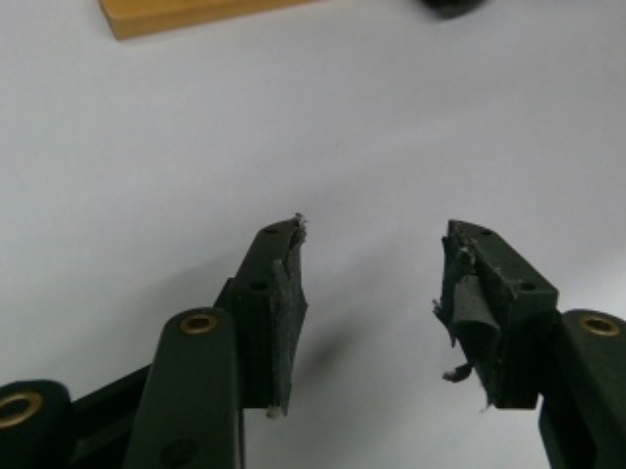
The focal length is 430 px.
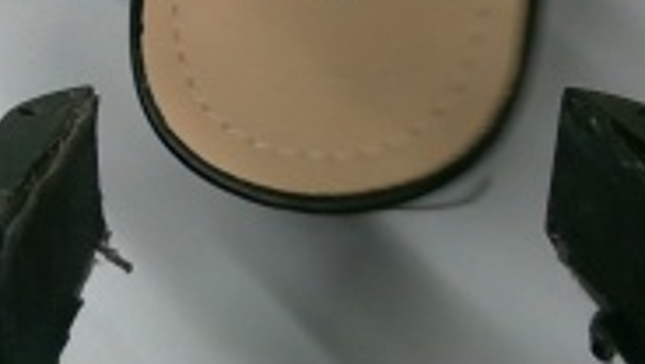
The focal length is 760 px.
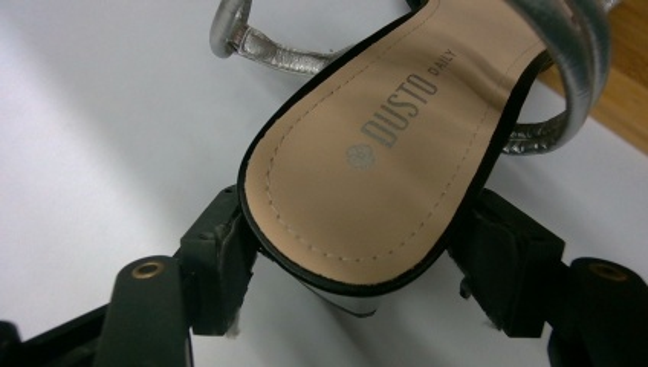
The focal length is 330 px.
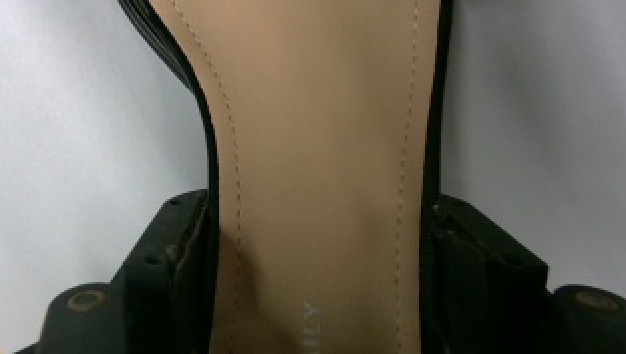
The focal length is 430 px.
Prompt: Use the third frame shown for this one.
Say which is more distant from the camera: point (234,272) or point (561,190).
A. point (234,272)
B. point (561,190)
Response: B

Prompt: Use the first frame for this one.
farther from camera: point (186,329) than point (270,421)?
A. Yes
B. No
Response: B

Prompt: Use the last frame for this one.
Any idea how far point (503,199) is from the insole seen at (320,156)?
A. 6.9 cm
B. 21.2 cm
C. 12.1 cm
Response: A

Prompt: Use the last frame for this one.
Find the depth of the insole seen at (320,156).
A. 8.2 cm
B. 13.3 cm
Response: A

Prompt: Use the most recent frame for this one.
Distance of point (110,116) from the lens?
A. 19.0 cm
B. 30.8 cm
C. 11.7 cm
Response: C

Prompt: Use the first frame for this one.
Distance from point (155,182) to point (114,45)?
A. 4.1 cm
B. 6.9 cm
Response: B

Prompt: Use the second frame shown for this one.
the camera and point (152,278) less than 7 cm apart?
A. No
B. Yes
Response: A

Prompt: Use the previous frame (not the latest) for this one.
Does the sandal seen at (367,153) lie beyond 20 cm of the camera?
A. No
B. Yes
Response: A

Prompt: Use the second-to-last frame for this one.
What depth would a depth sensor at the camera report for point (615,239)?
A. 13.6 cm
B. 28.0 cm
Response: A

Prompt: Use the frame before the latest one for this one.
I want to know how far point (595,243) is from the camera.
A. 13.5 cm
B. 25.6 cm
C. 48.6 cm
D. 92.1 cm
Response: A

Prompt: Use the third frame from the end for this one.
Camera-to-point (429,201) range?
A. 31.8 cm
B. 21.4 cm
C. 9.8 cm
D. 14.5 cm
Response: D

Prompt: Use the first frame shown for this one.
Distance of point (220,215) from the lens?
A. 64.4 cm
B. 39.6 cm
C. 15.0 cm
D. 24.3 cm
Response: C

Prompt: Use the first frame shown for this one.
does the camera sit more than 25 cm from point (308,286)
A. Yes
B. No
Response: B

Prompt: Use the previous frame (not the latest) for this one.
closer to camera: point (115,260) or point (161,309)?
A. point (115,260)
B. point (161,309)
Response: B

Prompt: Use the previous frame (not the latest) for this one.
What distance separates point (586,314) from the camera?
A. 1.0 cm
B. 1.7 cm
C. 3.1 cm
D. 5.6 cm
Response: D

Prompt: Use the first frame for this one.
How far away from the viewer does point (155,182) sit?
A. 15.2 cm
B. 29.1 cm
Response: A

